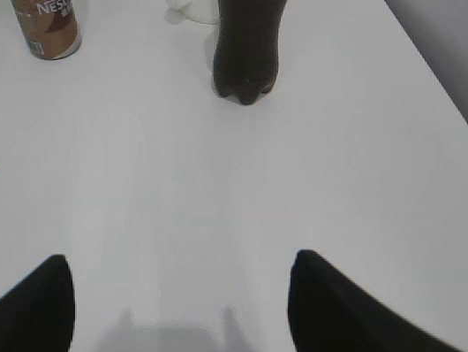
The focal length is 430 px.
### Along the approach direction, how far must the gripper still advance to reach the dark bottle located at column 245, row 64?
273 mm forward.

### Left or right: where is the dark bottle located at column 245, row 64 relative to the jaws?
Should be right.

